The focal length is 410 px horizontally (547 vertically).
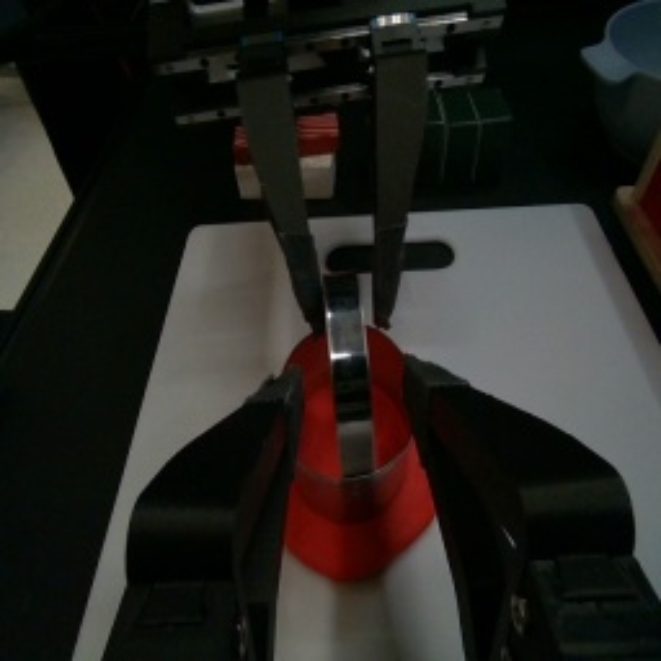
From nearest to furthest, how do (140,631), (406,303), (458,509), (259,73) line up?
(140,631) < (458,509) < (259,73) < (406,303)

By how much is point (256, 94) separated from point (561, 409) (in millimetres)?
193

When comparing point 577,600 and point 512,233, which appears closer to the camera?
point 577,600

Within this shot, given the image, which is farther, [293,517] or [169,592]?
[293,517]

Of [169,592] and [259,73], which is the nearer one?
[169,592]

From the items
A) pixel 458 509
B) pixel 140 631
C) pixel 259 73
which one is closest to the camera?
pixel 140 631

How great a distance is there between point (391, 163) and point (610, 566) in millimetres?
140

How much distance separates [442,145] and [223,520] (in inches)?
11.19

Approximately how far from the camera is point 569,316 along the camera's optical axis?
0.810ft

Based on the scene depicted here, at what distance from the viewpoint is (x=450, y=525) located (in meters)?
0.109

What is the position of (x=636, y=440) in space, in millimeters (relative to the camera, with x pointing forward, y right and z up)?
(203, 155, -42)

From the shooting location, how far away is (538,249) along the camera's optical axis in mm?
278

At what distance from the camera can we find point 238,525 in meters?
0.072

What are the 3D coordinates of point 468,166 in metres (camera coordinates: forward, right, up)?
(0.310, 0.107, 0.095)

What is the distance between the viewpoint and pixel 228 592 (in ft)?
0.229

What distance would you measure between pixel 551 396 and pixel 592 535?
167mm

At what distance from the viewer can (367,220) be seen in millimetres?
304

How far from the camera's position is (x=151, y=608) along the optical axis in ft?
0.224

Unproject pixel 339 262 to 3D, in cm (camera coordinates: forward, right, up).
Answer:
(28.4, 0.7, 3.6)

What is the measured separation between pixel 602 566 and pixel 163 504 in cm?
7.8

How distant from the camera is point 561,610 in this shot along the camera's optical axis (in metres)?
0.065

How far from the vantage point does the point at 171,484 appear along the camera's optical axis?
77 millimetres

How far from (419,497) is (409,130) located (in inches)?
4.82
